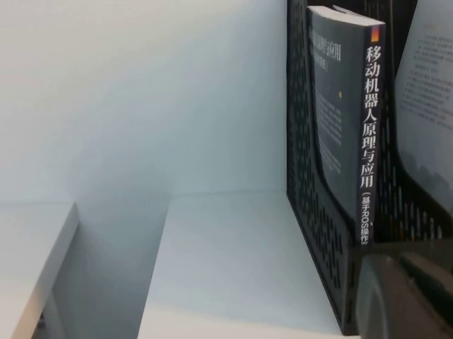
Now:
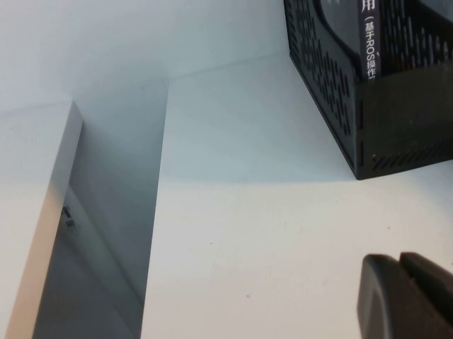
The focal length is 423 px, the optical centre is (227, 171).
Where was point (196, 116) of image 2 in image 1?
[192, 239]
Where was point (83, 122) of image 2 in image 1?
[79, 224]
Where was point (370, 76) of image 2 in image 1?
[363, 242]
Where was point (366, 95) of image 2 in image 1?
[358, 258]
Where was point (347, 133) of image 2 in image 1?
[337, 287]
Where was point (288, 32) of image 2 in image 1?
[288, 173]
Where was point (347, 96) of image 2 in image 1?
[340, 253]
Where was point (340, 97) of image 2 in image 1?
[332, 251]
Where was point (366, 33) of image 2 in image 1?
[362, 205]
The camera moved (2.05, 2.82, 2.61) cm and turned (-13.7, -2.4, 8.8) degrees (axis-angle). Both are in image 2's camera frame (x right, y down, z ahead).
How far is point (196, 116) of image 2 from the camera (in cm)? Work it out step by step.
Same point in image 1: (192, 239)
Lens distortion: small
With the camera's turn undone = (192, 239) rotated by (13.7, 2.4, -8.8) degrees = (213, 141)
Parallax in y = 141 - 116 = 25 px
Pixels from centre = 141 - 171 = -30 px
Depth = (focal length · move down - pixels from centre · move ahead) / parallax = (423 · 2.82 - (-30) · 2.61) / 25 = (1192.86 - (-78.3)) / 25 = 1271.16 / 25 = 50.8 cm
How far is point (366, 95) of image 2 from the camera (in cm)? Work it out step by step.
Same point in image 1: (358, 258)
Lens distortion: small
With the camera's turn undone = (358, 258) rotated by (13.7, 2.4, -8.8) degrees = (380, 134)
Parallax in y = 134 - 95 = 39 px
Pixels from centre = 134 - 171 = -37 px
Depth = (focal length · move down - pixels from centre · move ahead) / parallax = (423 · 2.82 - (-37) · 2.61) / 39 = (1192.86 - (-96.57)) / 39 = 1289.43 / 39 = 33.1 cm
